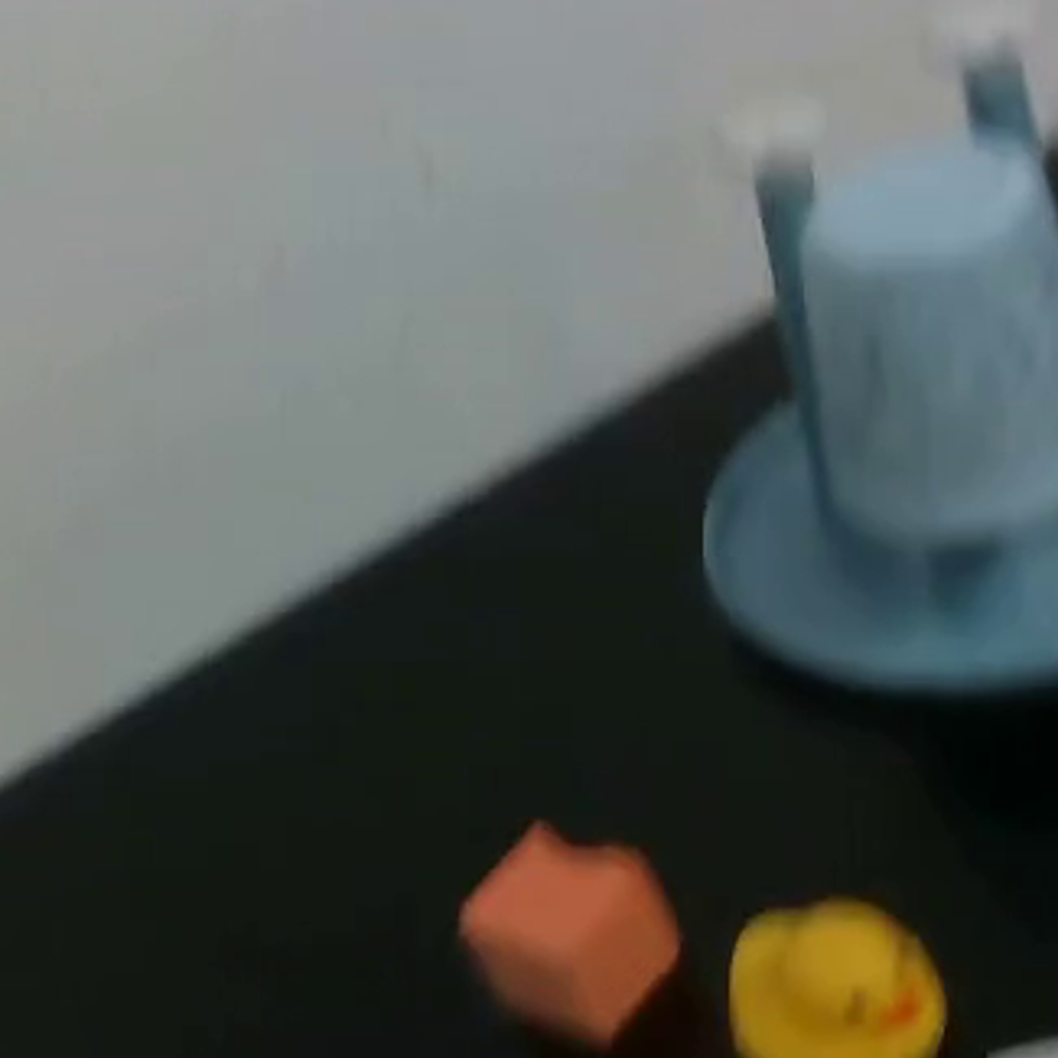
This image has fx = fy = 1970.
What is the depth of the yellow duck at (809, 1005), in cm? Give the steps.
Physical span ≈ 5.2 cm
Opposite edges: (730, 1005), (945, 1005)
Span in the image = 945 - 730 = 215 px
Distance from the camera = focal length × physical span / span in the image = 1970 × 5.2 / 215 = 47.6 cm
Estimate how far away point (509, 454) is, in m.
0.761
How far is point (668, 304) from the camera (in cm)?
76.0
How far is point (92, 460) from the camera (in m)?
0.693
